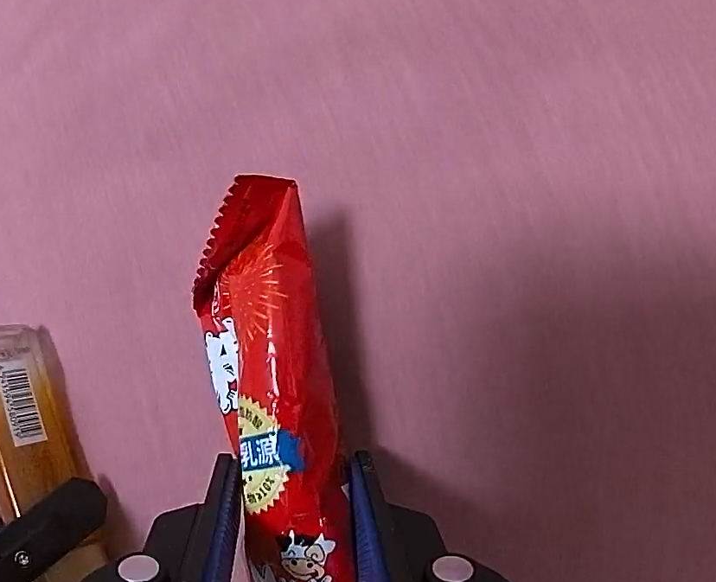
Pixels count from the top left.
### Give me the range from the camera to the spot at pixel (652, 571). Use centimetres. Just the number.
10.7

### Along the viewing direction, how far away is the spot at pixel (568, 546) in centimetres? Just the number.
11.5

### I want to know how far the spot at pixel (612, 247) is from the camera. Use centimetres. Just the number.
11.5

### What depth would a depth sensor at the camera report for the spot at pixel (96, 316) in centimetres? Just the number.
17.0

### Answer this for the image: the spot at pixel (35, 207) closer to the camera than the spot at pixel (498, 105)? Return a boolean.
false

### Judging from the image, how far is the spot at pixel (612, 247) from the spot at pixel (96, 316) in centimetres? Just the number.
16.2

